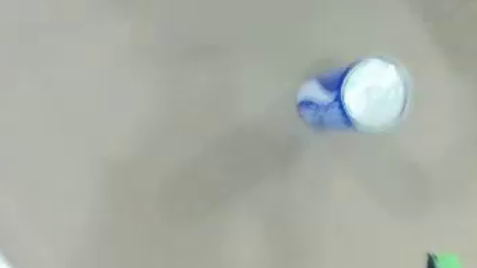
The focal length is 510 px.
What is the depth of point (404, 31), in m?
0.485
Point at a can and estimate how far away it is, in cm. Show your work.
Location: (359, 97)
Edges: (354, 63), (354, 129)
Size in pixels = 129 - 63 = 66 px
Physical size: about 4.6 cm
Distance = focal length * physical size / size in pixels = 510 * 4.6 / 66 = 35.5 cm
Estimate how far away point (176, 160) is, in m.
0.445
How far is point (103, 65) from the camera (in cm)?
43.0
